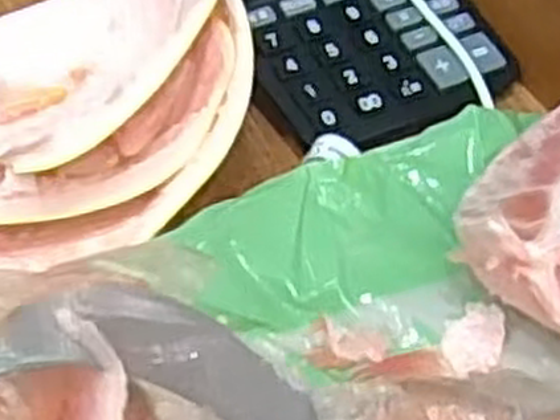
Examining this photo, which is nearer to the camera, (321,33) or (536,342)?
(536,342)

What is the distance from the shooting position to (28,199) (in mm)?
386

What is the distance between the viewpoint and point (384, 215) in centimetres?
43.1

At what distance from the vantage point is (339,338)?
396 mm

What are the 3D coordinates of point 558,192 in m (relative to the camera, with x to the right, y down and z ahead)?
(0.106, -0.007, 0.389)

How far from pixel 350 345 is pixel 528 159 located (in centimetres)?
10.7

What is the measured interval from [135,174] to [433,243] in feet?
0.402

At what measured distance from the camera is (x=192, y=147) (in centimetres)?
41.6

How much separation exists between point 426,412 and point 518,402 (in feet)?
0.072

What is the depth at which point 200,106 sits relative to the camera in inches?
16.77

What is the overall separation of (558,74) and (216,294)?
19.7 cm

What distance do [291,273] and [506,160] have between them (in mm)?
100

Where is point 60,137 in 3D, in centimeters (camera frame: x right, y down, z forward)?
(-7.7, -2.5, 37.5)

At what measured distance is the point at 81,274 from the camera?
23.8cm

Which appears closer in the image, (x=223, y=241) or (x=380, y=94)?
(x=223, y=241)

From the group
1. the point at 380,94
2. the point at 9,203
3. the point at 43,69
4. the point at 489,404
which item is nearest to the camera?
the point at 489,404

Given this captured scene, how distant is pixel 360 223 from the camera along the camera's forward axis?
42.6 cm

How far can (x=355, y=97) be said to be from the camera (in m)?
0.472

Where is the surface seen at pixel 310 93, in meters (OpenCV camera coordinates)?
(0.014, -0.052, 0.470)

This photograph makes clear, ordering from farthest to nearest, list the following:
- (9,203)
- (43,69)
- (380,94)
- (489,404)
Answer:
1. (380,94)
2. (43,69)
3. (9,203)
4. (489,404)

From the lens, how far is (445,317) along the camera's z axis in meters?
0.399

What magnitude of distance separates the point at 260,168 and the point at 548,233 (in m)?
0.144

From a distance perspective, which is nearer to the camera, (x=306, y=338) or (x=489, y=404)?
(x=489, y=404)
